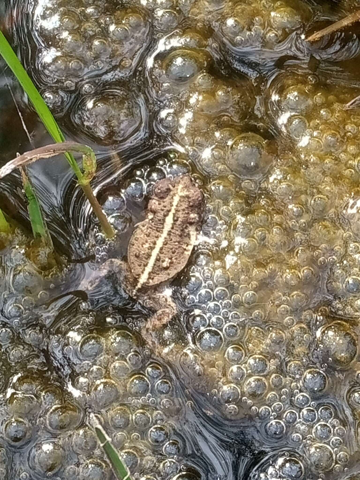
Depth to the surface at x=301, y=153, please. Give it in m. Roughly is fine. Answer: 0.12
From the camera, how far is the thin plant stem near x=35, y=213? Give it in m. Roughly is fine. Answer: 0.11
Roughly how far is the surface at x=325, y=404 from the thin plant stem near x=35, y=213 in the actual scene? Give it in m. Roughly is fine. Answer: 0.06
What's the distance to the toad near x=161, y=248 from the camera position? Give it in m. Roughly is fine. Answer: 0.12
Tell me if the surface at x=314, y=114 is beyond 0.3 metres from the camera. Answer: no
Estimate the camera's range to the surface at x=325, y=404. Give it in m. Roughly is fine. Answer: 0.12
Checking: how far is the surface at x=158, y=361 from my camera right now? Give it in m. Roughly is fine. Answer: 0.12
